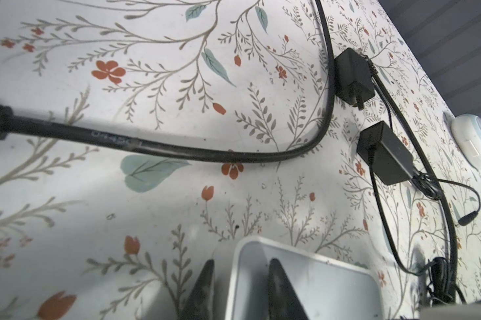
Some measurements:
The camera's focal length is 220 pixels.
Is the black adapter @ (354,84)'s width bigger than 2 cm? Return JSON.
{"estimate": true}
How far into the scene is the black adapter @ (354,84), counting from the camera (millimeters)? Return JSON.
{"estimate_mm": 227}
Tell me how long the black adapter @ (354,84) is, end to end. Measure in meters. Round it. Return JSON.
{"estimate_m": 0.06}
